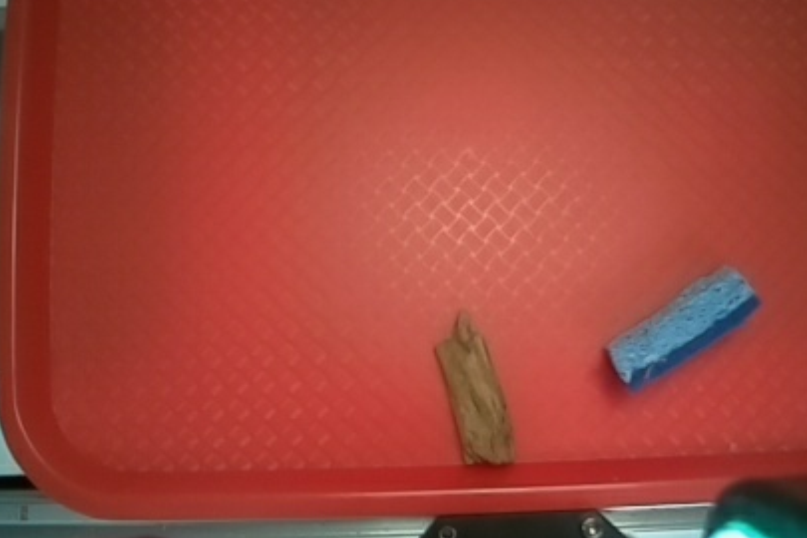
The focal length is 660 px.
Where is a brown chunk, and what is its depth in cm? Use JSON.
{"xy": [477, 391], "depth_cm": 28.0}
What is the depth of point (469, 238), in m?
0.289
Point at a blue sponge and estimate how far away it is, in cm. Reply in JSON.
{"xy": [682, 327], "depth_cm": 27.3}
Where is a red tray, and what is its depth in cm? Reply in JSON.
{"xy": [262, 58], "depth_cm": 29.3}
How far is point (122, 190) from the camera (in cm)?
28.9
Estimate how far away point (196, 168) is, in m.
0.290
